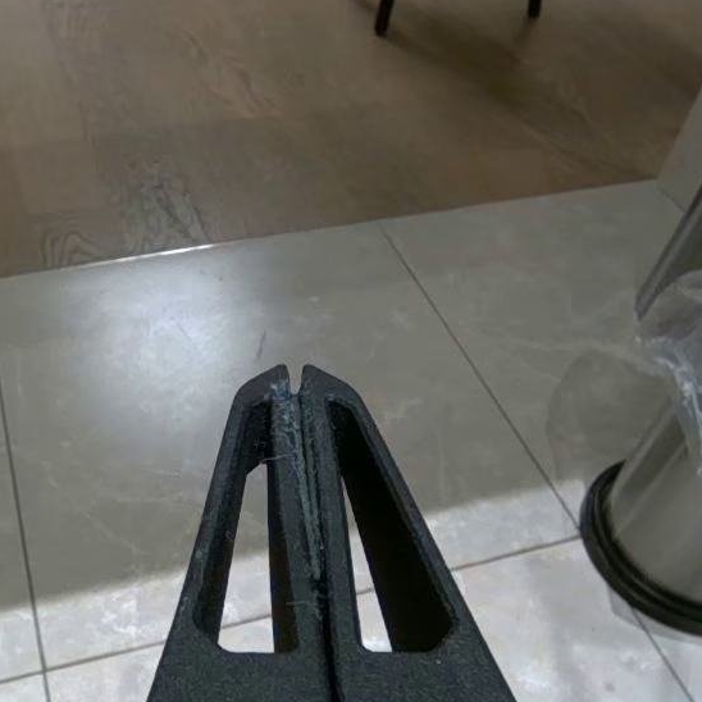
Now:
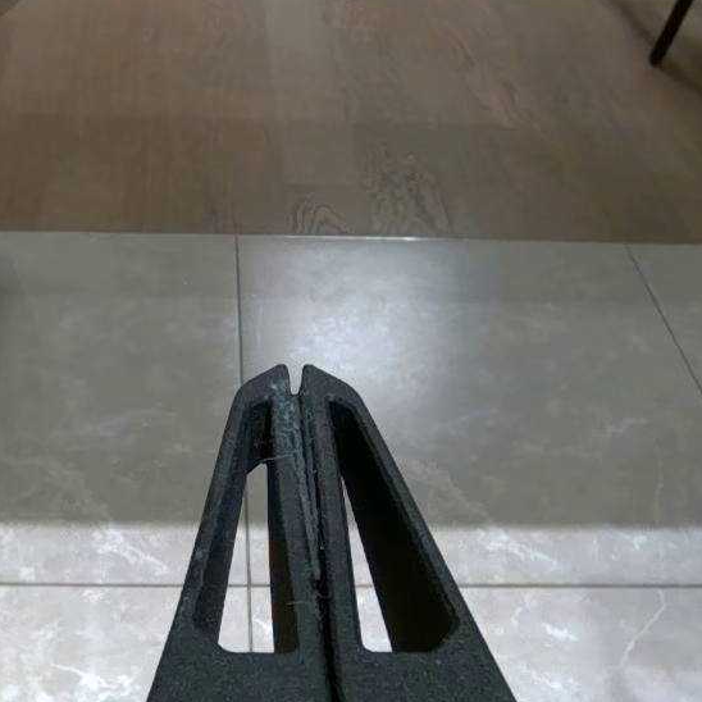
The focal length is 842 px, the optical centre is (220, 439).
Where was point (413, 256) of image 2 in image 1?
[172, 271]
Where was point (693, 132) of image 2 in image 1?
[424, 97]
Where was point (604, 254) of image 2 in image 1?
[358, 235]
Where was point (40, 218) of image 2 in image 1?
out of view
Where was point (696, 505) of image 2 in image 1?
[478, 476]
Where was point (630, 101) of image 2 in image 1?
[363, 75]
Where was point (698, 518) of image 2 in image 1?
[482, 488]
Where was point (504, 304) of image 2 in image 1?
[269, 305]
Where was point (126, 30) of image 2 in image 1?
out of view
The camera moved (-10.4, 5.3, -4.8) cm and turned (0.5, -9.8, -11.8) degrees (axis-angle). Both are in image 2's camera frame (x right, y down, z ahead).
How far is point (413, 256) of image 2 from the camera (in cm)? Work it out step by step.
In image 1: (172, 271)
Lens distortion: small
With the camera's turn undone = (172, 271) rotated by (-0.5, 9.8, 11.8) degrees = (350, 286)
Disparity in x = 350 - 413 = -63 px
Pixels from centre = 350 - 220 = 130 px
Depth = (focal length × move right - pixels from centre × move ahead) / disparity = (842 × (-10.4) - 130 × (-4.8)) / (-63) = (-8756.8 - (-624)) / (-63) = -8132.8 / (-63) = 129.1 cm
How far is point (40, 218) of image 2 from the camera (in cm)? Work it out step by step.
In image 1: out of view, so can't triangulate
Depth ≈ 130.3 cm
